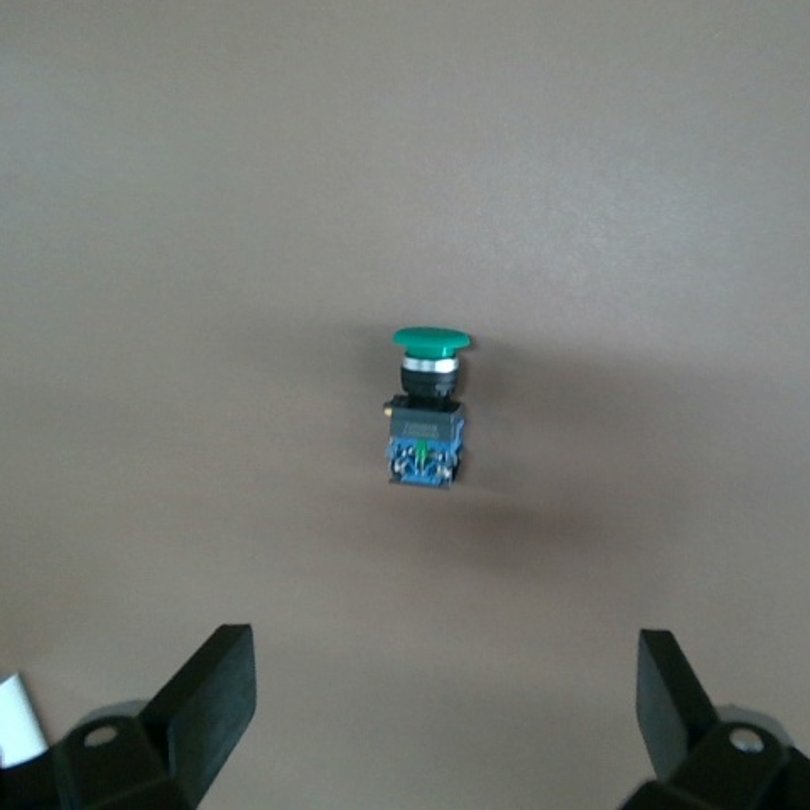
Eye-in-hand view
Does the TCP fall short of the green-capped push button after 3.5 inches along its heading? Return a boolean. true
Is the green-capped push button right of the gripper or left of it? left
